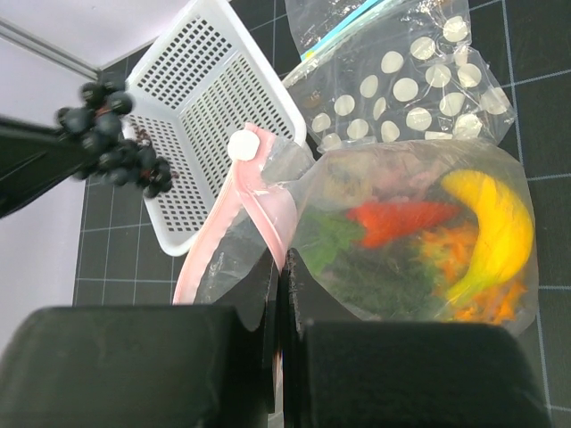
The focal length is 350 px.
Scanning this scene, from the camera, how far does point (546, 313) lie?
13.06 inches

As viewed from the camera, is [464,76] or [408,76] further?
[408,76]

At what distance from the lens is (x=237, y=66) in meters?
0.60

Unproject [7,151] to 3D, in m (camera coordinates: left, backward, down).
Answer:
(0.191, -0.236, -0.043)

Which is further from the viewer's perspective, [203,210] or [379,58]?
[203,210]

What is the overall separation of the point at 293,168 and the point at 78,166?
0.631 ft

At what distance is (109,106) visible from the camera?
0.27 metres

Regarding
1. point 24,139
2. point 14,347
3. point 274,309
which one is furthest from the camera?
point 24,139

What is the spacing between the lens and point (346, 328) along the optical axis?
0.03 meters

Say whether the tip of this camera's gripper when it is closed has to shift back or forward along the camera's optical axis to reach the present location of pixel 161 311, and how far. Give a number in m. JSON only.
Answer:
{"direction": "back", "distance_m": 0.115}

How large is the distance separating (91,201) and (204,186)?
14.47 inches

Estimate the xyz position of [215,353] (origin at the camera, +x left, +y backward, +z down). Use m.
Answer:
(0.007, -0.033, 0.013)

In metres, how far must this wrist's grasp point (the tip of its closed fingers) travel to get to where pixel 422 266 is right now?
0.17

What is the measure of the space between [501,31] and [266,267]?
17.12 inches

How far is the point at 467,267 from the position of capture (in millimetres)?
281

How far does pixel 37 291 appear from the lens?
2.503ft

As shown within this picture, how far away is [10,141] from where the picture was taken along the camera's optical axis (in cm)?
23.5

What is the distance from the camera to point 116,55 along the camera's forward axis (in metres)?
0.84

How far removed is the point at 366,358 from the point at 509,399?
1.2 cm

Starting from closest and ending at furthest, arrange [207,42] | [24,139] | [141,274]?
[24,139], [207,42], [141,274]

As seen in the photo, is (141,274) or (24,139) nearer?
(24,139)

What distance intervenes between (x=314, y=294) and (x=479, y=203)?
247 millimetres

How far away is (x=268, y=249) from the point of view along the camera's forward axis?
0.439 ft

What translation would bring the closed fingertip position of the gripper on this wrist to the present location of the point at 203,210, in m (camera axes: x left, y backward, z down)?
(0.129, -0.408, -0.022)

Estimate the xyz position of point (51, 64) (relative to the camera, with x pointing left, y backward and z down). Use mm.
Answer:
(562, -825, -356)

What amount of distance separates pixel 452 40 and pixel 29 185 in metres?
0.45

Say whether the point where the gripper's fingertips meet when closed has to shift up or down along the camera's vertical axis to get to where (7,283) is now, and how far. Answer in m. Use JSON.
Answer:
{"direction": "down", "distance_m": 0.128}
